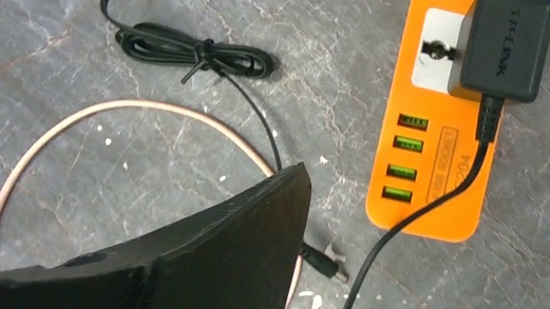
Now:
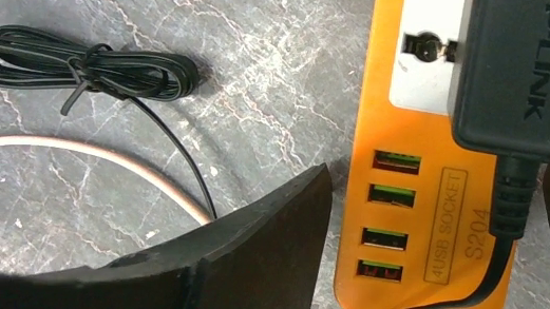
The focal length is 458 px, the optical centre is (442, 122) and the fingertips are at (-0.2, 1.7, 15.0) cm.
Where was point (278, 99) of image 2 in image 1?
[326, 85]
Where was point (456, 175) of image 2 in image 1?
[451, 132]
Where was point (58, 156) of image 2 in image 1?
[162, 117]
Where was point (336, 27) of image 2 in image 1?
[370, 39]
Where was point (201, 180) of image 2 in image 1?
[271, 137]
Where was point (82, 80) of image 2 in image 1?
[201, 60]
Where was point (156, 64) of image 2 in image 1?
[246, 55]
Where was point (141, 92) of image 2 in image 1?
[238, 71]
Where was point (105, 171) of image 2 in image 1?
[195, 129]
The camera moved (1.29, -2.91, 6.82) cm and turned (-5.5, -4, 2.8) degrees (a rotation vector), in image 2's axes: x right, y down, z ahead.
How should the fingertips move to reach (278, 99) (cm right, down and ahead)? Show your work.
In image 1: (326, 85)
Lens distortion: small
Without the rotation = (326, 85) rotated by (5.5, 4, -2.8) degrees = (356, 46)
Disparity in x = 356 - 278 = 78 px
Pixels from centre = 356 - 442 = -86 px
Depth = (focal length × move right - pixels from centre × move ahead) / disparity = (458 × 1.29 - (-86) × 6.82) / 78 = (590.82 - (-586.52)) / 78 = 1177.34 / 78 = 15.1 cm
Right of the camera = (x - centre x) × depth / focal length = (278 - 442) × 15.1 / 458 = -5.4 cm
Down from the camera = (y - centre y) × depth / focal length = (99 - 122) × 15.1 / 458 = -0.8 cm
Offset = (right, down, depth) - fingertips = (-5.4, -0.8, 15.1) - (-0.2, 1.7, 15.0) = (-5.2, -2.5, 0.1) cm
If I closed now, would that point be between the fingertips? no
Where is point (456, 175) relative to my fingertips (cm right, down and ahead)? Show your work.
In image 1: (451, 132)
Lens distortion: small
Without the rotation = (451, 132) rotated by (5.5, 4, -2.8) degrees = (483, 87)
Disparity in y = 87 - 175 = -88 px
Pixels from centre = 87 - 122 = -35 px
Depth = (focal length × move down - pixels from centre × move ahead) / disparity = (458 × (-2.91) - (-35) × 6.82) / (-88) = (-1332.78 - (-238.7)) / (-88) = -1094.08 / (-88) = 12.4 cm
Right of the camera = (x - centre x) × depth / focal length = (456 - 442) × 12.4 / 458 = 0.4 cm
Down from the camera = (y - centre y) × depth / focal length = (175 - 122) × 12.4 / 458 = 1.4 cm
Offset = (right, down, depth) - fingertips = (0.4, 1.4, 12.4) - (-0.2, 1.7, 15.0) = (0.6, -0.3, -2.6) cm
If I closed now, would that point be between the fingertips? no
